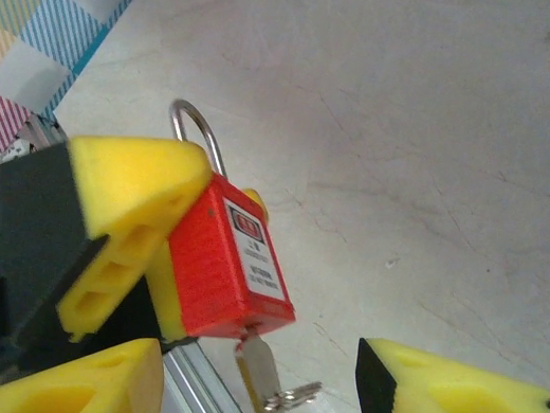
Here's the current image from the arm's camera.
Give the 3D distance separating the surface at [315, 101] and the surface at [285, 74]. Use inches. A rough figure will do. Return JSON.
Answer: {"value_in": 2}
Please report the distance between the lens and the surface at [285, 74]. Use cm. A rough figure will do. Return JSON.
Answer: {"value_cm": 40}
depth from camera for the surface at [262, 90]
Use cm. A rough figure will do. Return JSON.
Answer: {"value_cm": 40}
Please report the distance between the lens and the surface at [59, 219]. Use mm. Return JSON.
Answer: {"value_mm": 108}
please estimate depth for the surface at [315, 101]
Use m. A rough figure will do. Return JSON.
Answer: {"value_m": 0.37}
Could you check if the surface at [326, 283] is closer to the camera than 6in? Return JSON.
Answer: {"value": false}
